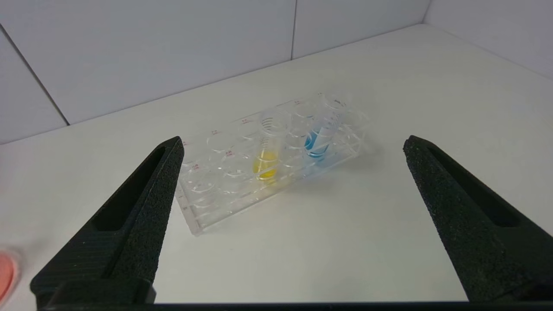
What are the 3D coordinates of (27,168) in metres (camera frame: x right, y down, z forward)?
(-0.320, 0.020, 0.359)

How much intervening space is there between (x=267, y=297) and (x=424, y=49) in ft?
2.043

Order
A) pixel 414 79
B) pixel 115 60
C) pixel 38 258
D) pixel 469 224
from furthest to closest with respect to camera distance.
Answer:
pixel 414 79, pixel 115 60, pixel 38 258, pixel 469 224

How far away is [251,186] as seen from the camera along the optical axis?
35.4cm

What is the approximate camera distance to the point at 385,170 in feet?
1.265

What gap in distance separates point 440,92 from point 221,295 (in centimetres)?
50.4

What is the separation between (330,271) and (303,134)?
0.201 m

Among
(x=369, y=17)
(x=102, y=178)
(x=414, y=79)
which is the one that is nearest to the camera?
(x=102, y=178)

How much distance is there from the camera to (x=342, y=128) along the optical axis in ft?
1.429

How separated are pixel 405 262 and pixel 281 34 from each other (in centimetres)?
41.3

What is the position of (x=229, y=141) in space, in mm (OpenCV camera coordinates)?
(-64, -18, 407)

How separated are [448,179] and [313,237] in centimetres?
24.3

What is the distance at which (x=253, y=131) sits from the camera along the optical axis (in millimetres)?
421

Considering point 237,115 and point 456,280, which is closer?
point 456,280

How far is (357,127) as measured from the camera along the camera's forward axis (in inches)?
17.35

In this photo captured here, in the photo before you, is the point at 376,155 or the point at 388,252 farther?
the point at 376,155

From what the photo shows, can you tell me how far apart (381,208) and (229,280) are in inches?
7.84

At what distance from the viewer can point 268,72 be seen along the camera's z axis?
0.529m

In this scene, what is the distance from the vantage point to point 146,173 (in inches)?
3.61

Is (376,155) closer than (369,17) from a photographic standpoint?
Yes

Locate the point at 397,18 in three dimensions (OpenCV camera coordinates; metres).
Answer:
(0.288, -0.314, 0.645)

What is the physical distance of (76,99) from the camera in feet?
1.288

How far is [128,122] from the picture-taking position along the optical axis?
42.3 cm
